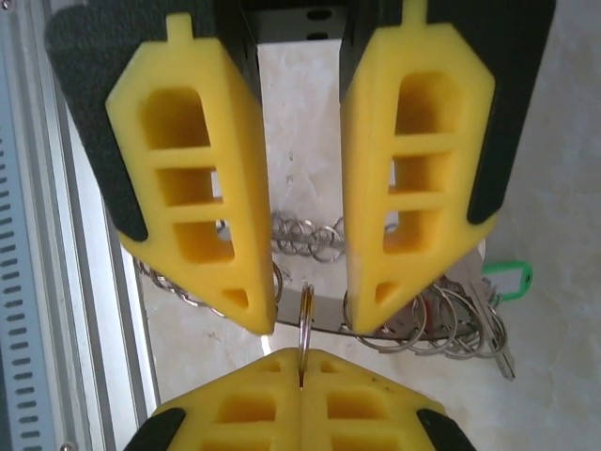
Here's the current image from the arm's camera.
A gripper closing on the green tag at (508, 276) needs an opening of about 23 mm.
